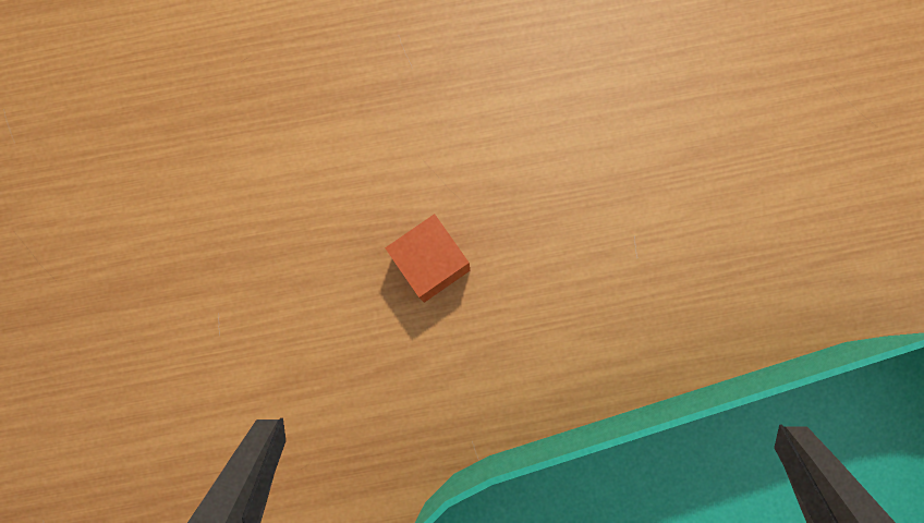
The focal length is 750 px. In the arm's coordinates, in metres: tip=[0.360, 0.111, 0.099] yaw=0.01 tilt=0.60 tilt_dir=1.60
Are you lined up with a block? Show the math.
Block: pixel (428, 258)
Where the gripper would land if lowered vertically: (506, 400)
Offset right in the image ~ -0.029 m
Offset up in the image ~ 0.053 m
Image right, in the arm's axes = (cos(yaw), sin(yaw)) = (cos(0.01), sin(0.01)) = (1.000, 0.010)
Image up, in the arm's axes = (-sin(yaw), cos(yaw)) = (-0.010, 1.000)
Move = offset right * image right + offset up * image up = -0.029 * (1.000, 0.010) + 0.053 * (-0.010, 1.000) = (-0.030, 0.053) m
New position = tip + move = (0.360, 0.111) + (-0.030, 0.053) = (0.330, 0.164) m
Distance to move = sqrt((-0.030)**2 + 0.053**2) = 0.061 m
Lined up (within 0.02 m)? 0.061 >= 0.02, so no
